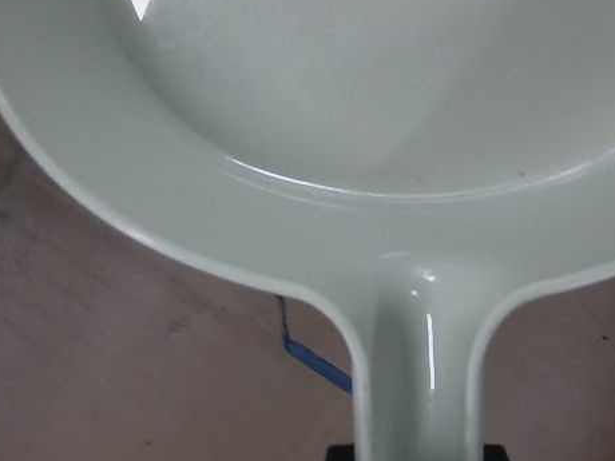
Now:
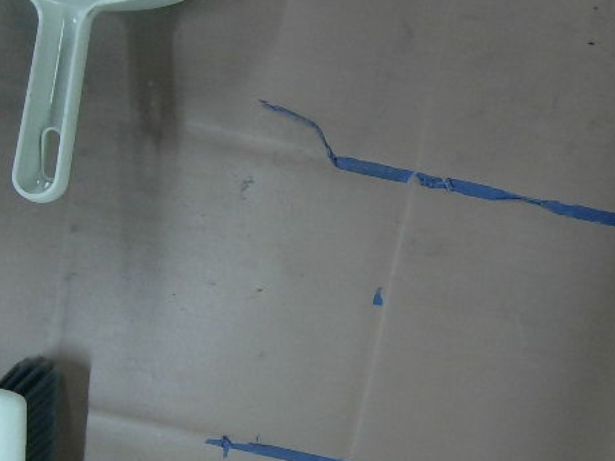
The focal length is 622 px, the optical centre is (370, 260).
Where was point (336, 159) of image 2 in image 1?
[287, 341]
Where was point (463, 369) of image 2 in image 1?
out of view
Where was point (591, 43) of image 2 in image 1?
[603, 338]
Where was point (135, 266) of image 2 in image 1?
[13, 361]
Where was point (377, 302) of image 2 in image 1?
out of view
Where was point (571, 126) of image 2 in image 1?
[547, 410]
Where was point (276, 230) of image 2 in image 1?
[190, 386]
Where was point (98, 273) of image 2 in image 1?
out of view
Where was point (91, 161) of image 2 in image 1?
[7, 228]
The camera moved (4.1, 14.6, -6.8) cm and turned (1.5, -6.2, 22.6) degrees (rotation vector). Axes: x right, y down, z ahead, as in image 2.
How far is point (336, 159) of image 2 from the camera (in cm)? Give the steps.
Same point in image 1: (287, 341)
Lens distortion: small
With the camera's turn undone = (287, 341) rotated by (-1.5, 6.2, -22.6) degrees = (393, 369)
Shift in y = 369 − 159 = 210 px
Pixels from centre = 369 − 260 = 109 px
Depth = (focal length × move down − pixels from centre × move ahead) / shift = (622 × 14.6 − 109 × (-6.8)) / 210 = (9081.2 − (-741.2)) / 210 = 9822.4 / 210 = 46.8 cm
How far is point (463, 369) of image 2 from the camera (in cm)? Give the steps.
Same point in image 1: out of view, so can't triangulate
Depth by eye ≈ 48.9 cm
